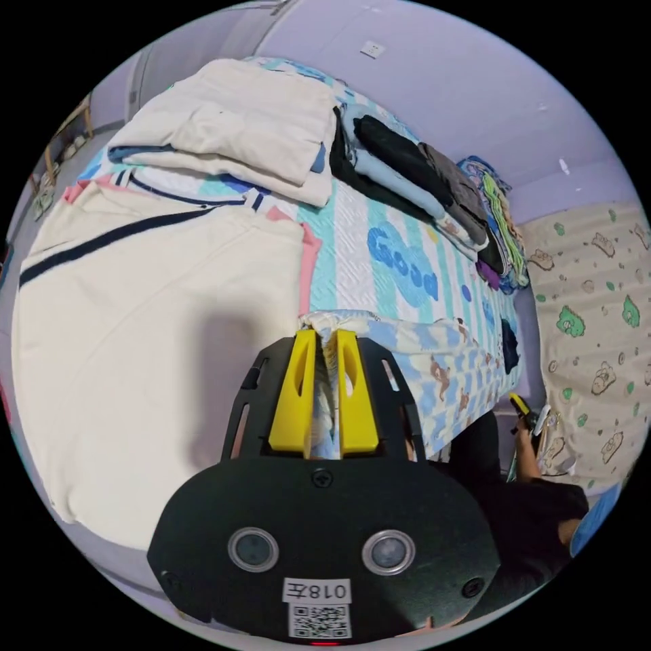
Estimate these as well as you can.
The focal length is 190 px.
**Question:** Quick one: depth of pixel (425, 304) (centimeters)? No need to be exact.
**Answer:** 43 cm

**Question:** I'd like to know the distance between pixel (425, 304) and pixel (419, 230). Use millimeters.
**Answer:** 236 mm

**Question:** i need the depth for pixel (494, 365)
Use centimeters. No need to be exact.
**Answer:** 69 cm

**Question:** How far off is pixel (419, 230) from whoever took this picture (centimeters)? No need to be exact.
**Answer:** 48 cm

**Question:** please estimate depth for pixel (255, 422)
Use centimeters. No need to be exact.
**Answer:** 7 cm

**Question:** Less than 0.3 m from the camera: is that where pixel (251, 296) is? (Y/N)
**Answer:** Y

